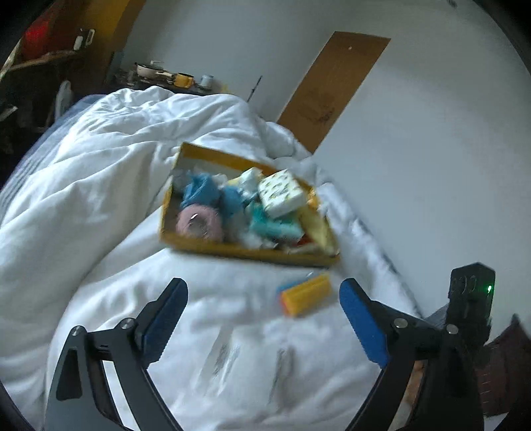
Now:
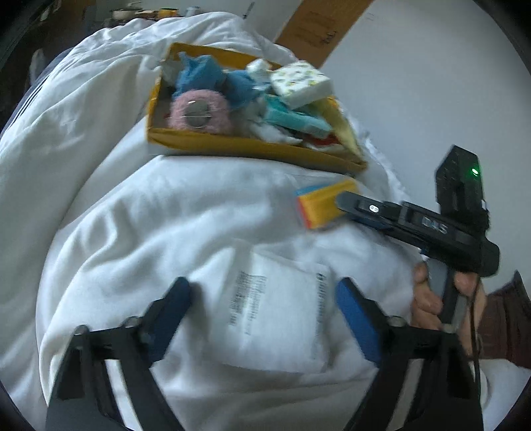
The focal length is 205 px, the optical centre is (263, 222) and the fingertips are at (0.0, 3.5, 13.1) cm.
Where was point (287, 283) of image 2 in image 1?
[255, 354]
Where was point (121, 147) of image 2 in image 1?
[138, 232]
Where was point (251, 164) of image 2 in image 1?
[236, 265]
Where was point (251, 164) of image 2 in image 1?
[237, 265]
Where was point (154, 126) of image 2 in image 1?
[165, 230]
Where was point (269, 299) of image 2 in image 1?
[240, 362]
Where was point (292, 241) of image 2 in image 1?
[265, 325]
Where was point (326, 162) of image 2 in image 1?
[300, 260]
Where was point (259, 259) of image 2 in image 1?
[236, 337]
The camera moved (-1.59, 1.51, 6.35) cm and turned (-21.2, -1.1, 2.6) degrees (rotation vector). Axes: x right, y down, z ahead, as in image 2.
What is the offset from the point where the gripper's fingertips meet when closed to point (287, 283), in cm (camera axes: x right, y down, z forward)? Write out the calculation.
Match in image 1: (255, 354)
Lens distortion: too large to triangulate
Estimated depth ≈ 12.3 cm
Right of the camera = (x - centre x) × depth / focal length = (287 - 263) × 12.3 / 205 = 1.4 cm
Down from the camera = (y - centre y) × depth / focal length = (283 - 222) × 12.3 / 205 = 3.7 cm
Offset = (right, down, depth) - fingertips = (1.4, 3.7, 12.3) - (0.0, 3.5, 13.1) = (1.4, 0.2, -0.8) cm
Between the fingers? yes
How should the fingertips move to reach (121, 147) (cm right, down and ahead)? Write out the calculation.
Match in image 1: (138, 232)
Lens distortion: too large to triangulate
Estimated depth ≈ 16.6 cm
Right of the camera ≈ -15.0 cm
Down from the camera ≈ -8.0 cm
Offset = (right, down, depth) - fingertips = (-15.0, -8.0, 16.6) - (0.0, 3.5, 13.1) = (-15.0, -11.5, 3.5) cm
Between the fingers? no
